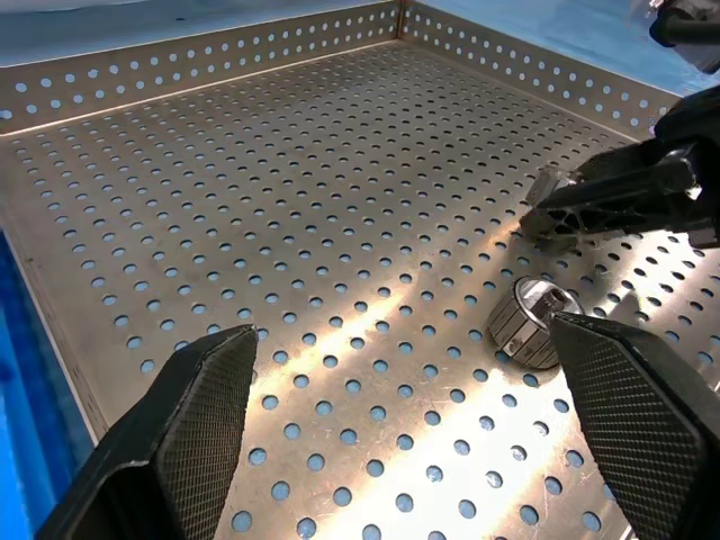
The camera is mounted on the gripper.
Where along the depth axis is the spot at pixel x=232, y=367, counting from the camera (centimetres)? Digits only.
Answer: 8.8
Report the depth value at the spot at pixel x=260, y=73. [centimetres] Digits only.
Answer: 38.3
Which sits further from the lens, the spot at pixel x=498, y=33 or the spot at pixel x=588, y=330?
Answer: spot at pixel x=498, y=33
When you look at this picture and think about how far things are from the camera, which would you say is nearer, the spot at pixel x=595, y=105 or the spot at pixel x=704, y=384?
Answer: spot at pixel x=704, y=384
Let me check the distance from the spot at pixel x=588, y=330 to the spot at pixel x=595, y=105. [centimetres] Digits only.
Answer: 35.2
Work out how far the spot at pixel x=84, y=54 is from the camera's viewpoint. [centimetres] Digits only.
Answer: 30.8
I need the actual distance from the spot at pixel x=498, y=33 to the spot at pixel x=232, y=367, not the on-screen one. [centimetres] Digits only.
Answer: 41.7
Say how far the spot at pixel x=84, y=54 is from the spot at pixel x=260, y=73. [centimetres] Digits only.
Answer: 13.2
